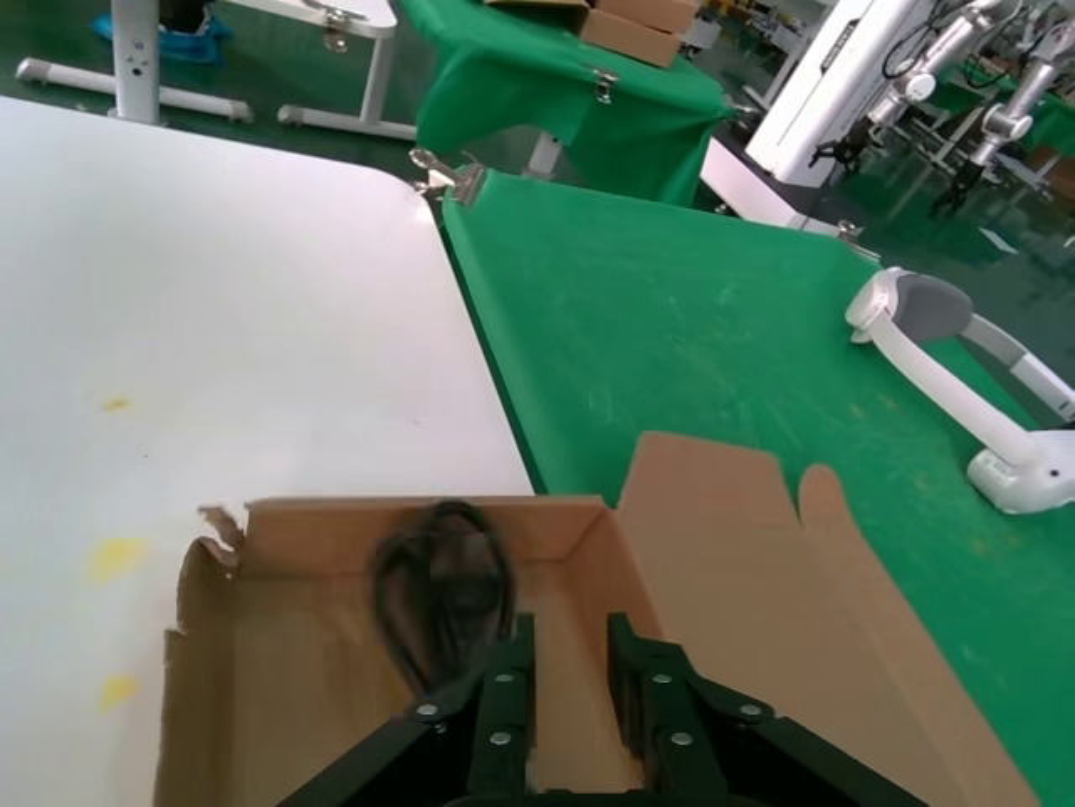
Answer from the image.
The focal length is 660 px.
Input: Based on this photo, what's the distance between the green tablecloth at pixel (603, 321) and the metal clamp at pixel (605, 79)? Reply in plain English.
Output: Around 72.0 centimetres.
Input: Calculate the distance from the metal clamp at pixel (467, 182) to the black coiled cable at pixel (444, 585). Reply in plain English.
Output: Looks like 41.3 centimetres.
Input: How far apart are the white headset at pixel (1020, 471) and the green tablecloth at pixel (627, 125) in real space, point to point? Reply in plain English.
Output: I'd say 88.1 centimetres.
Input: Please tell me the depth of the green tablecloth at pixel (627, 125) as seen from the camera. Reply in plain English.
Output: I'd estimate 115.9 centimetres.
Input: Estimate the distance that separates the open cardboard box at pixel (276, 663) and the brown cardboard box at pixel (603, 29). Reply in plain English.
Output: Looks like 116.7 centimetres.
